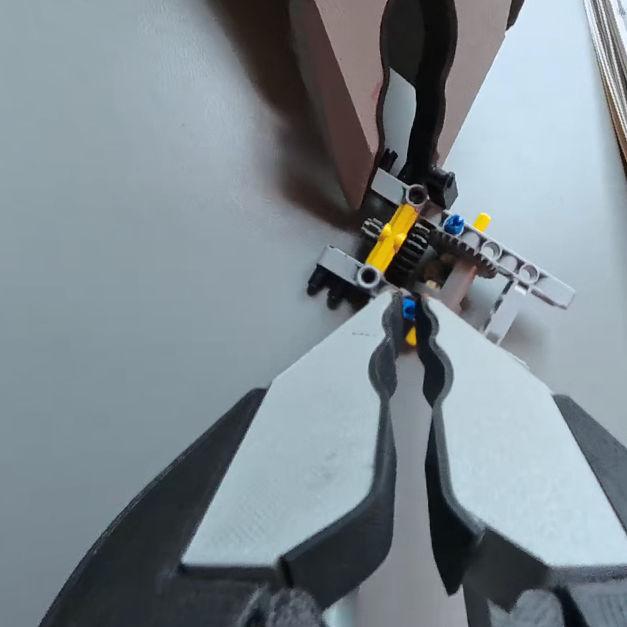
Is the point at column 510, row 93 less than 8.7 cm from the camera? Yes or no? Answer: No.
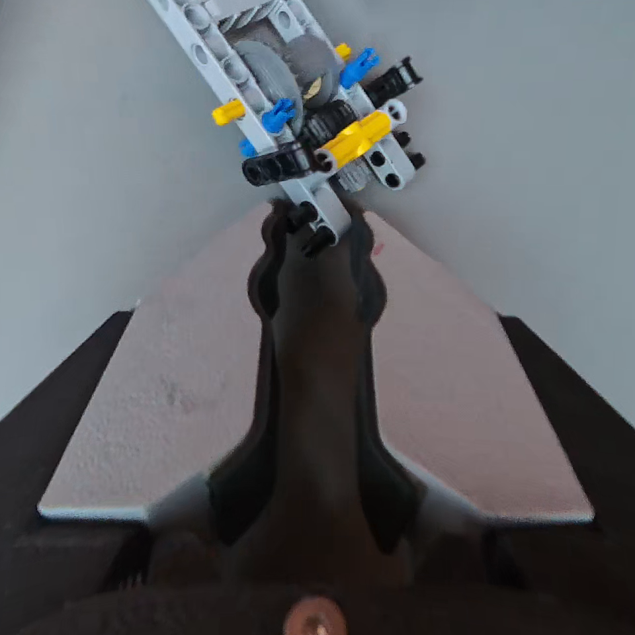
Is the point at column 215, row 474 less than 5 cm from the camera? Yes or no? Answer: No.
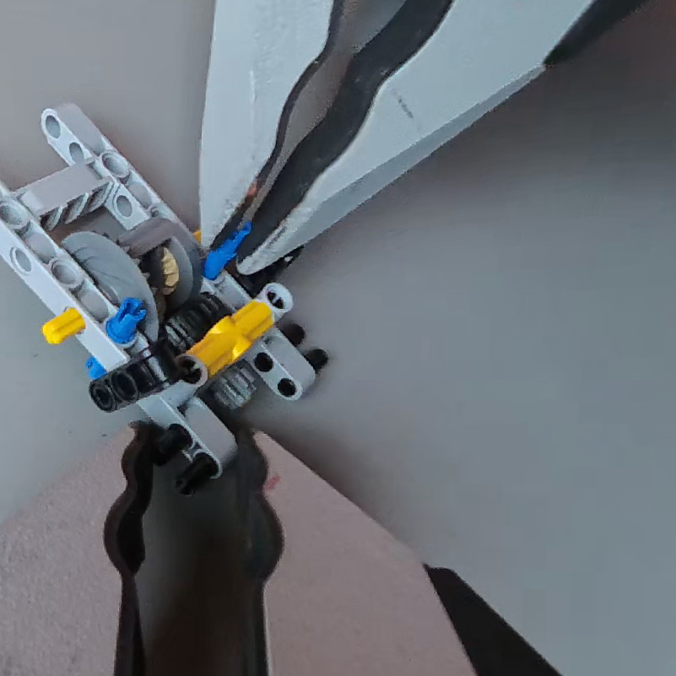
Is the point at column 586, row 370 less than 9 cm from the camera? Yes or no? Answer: No.
